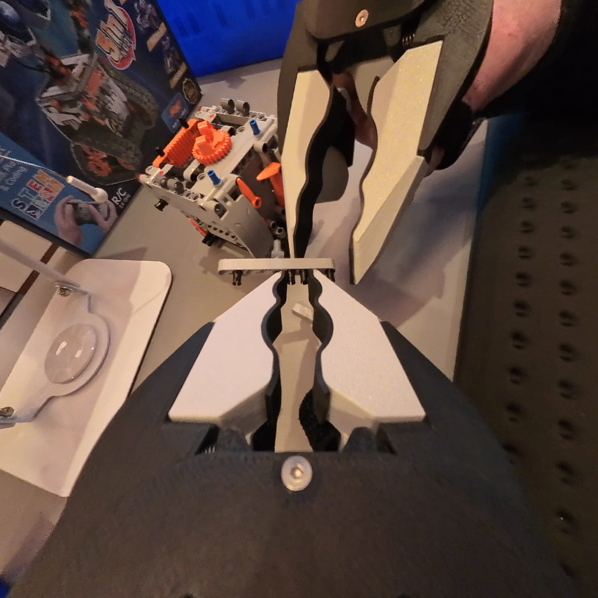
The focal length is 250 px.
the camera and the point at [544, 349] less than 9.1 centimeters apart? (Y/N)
N
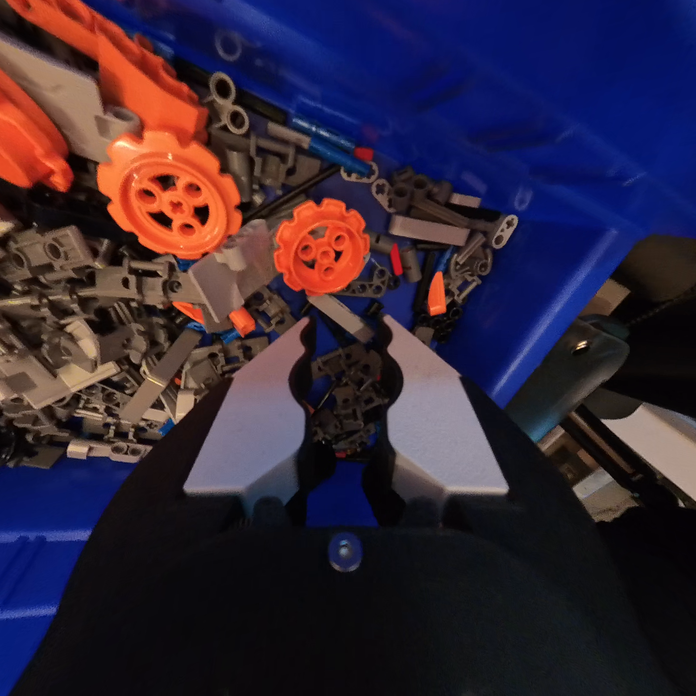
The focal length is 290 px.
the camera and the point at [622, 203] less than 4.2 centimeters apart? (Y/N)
N
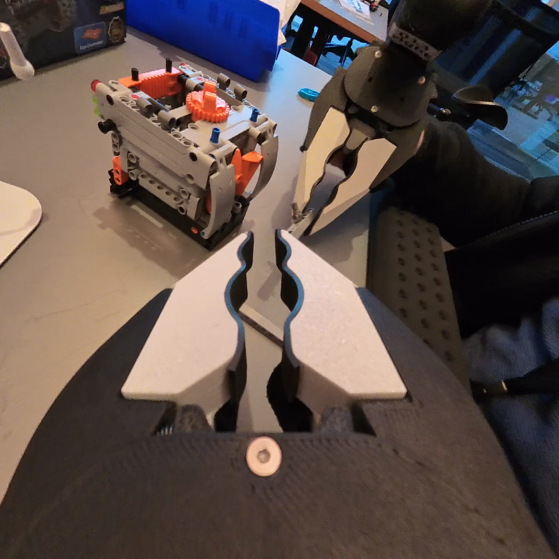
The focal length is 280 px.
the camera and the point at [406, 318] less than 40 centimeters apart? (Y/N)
Y
